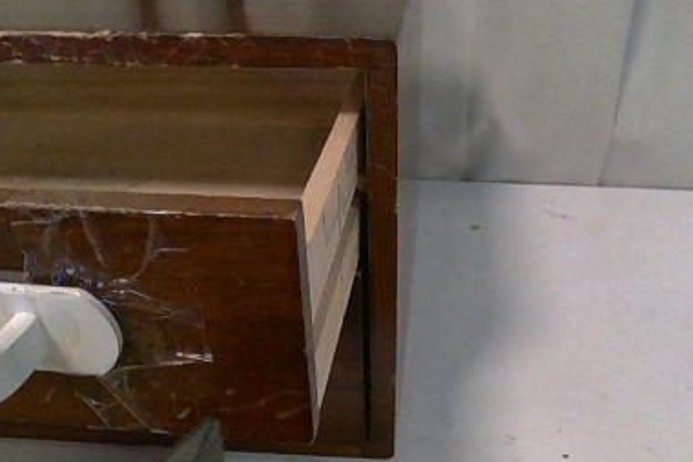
(1) camera to the drawer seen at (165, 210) distance pls
Solution: 182 millimeters
(2) Estimate how far the drawer sits to the left or right of the gripper tips.
Solution: 64 millimeters left
